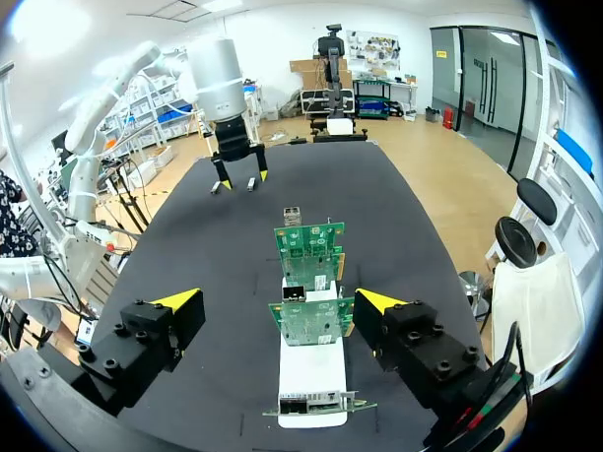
The green circuit boards at (309, 242) is how far from the camera? [meters] Leave out the unit.
Answer:
0.20
what depth is the spot at pixel (439, 110) at
[meters] Leave out the unit.
Answer:
3.19
What distance is the spot at pixel (439, 102) from the camera at? [meters] Leave out the unit.
Answer:
3.09
Let me check the distance from the green circuit boards at (309, 242) to the spot at pixel (395, 110). [meters] Leave out the unit.
Answer:
4.15
What is the depth value of the spot at pixel (395, 110)? [meters] Leave out the unit.
Answer:
3.23
The spot at pixel (352, 108) — depth? [meters] Leave out the unit.
Answer:
2.82
what depth is the spot at pixel (362, 64) at
[meters] Leave out the unit.
Answer:
2.86
